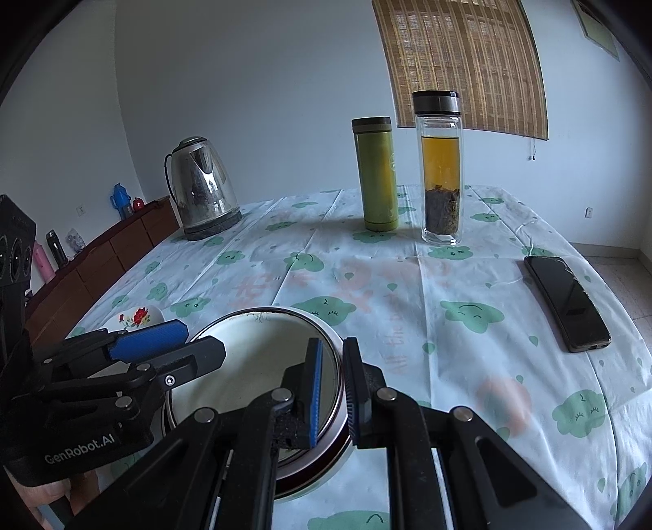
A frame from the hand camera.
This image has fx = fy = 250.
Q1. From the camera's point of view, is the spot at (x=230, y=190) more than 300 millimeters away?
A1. Yes

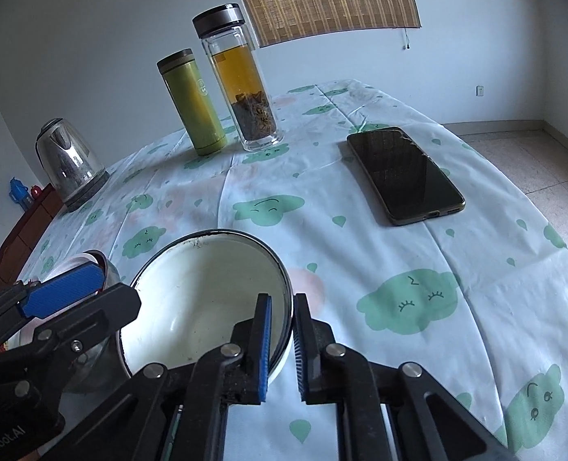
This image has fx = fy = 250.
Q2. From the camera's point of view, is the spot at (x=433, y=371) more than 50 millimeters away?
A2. Yes

